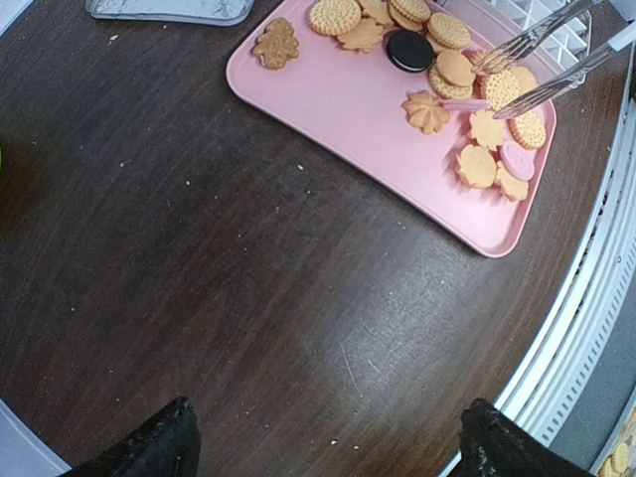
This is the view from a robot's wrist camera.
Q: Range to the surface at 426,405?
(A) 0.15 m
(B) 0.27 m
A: (B)
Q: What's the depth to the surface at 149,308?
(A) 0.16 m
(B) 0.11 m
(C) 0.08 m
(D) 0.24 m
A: (D)
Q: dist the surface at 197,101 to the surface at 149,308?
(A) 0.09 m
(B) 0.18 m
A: (B)
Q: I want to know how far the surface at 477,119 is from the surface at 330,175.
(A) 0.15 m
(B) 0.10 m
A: (A)
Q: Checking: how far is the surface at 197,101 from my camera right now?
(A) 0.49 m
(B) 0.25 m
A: (B)
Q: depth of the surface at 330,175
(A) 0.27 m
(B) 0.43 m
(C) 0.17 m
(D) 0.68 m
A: (A)
